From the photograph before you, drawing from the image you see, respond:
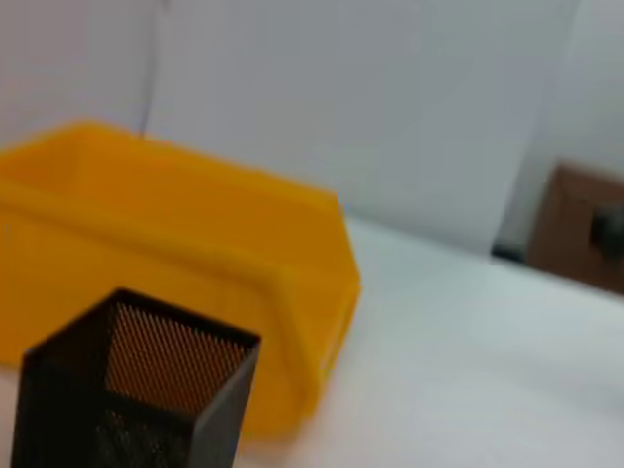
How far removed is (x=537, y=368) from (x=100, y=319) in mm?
374

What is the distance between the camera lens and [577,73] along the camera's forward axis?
2.586 m

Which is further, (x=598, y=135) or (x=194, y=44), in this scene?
(x=598, y=135)

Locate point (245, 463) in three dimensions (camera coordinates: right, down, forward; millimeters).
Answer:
(-36, 124, 435)

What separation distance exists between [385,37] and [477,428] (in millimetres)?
417

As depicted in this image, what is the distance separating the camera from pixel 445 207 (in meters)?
0.830

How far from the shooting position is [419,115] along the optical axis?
2.625 feet

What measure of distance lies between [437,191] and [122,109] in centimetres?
33.1

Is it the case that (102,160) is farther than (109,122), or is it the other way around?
(109,122)

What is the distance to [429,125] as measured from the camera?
0.802m

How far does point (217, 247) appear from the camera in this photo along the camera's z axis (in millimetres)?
400

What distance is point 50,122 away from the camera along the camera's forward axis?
26.06 inches

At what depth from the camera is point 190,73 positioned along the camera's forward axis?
831mm

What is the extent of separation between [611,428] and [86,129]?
1.346 feet

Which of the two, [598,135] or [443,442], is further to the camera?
[598,135]

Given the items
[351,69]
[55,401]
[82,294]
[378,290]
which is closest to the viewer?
[55,401]

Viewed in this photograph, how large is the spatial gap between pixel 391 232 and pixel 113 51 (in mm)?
322

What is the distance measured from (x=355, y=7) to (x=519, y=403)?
1.377ft

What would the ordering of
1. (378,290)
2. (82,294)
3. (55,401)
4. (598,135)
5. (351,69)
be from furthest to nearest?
(598,135) > (351,69) > (378,290) > (82,294) > (55,401)

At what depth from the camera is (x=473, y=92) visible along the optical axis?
0.783m

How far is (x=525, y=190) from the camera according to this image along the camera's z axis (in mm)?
2763

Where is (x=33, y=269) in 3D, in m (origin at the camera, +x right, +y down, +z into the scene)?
(-0.150, 0.019, 0.433)

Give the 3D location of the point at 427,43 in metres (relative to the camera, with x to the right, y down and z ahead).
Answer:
(0.113, -0.188, 0.774)
